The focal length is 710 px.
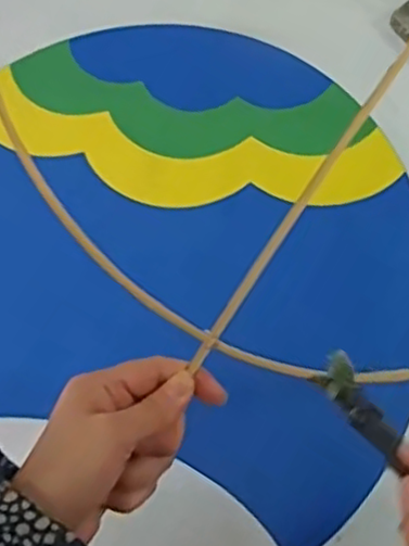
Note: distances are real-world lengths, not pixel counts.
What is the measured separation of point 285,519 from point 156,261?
24.2cm

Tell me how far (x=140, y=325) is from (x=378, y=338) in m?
0.221

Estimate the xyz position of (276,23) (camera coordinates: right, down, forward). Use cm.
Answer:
(7.3, -25.8, 70.5)

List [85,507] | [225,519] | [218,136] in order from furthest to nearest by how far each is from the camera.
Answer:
1. [218,136]
2. [225,519]
3. [85,507]

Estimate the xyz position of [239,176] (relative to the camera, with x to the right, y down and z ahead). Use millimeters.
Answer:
(32, -89, 646)

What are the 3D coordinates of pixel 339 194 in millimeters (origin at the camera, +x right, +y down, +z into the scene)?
(118, -69, 614)

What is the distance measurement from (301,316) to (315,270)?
0.133 ft

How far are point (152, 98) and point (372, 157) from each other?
0.219m

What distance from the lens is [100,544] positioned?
0.557 m

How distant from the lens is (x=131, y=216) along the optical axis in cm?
66.6

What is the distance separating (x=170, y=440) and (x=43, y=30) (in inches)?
18.46

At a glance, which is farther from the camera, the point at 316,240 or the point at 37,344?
the point at 37,344

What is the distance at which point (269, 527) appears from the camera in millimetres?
563

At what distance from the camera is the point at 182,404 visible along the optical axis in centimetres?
42.4

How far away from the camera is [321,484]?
1.840 feet

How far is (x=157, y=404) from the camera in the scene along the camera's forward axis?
0.421 m

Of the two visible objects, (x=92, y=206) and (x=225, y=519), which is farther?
(x=92, y=206)

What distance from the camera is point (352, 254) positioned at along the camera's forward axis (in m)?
0.603

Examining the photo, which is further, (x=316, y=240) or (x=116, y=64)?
(x=116, y=64)

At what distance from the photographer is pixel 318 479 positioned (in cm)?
56.2

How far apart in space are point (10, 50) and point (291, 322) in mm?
395

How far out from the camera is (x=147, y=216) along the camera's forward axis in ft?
2.181

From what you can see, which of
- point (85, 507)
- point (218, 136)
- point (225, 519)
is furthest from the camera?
point (218, 136)
